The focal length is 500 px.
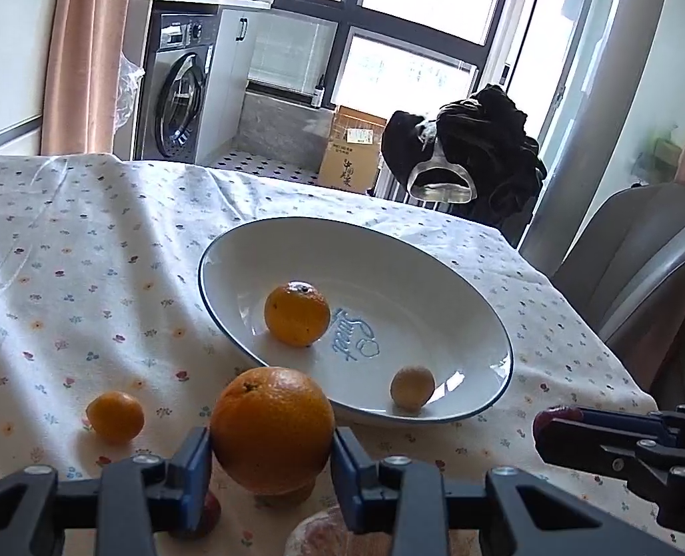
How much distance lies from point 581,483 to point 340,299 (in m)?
0.216

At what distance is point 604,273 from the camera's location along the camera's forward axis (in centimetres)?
118.5

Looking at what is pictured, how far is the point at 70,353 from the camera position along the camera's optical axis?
24.5 centimetres

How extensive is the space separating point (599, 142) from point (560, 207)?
8.91 inches

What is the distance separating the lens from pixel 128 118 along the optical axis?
4.654 ft

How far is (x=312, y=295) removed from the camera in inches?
11.64

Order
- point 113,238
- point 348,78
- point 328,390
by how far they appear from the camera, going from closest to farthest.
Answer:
point 328,390, point 113,238, point 348,78

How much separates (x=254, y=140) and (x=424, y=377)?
2.767m

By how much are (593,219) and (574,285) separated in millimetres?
190

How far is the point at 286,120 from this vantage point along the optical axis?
9.149 ft

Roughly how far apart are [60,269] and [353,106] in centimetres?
273.5

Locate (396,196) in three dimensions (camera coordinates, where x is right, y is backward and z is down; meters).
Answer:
(0.151, -1.363, -0.227)

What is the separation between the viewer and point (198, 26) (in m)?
1.703

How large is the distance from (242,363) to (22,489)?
20.7cm

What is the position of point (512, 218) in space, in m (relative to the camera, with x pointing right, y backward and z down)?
(0.477, -1.330, -0.172)

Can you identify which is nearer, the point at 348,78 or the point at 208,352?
the point at 208,352

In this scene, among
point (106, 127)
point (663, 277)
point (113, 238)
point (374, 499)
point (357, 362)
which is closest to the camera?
point (374, 499)

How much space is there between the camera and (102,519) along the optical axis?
0.067m

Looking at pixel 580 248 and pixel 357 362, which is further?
pixel 580 248

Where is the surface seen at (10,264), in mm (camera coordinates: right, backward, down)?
(-230, -291, -14)

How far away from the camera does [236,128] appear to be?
274.8 cm

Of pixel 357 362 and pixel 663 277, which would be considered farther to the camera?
pixel 663 277

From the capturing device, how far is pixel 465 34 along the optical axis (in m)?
2.515
